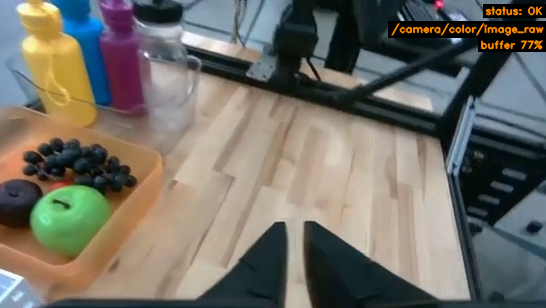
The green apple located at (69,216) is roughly 7.2 centimetres across.
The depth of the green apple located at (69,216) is 33.4 centimetres.
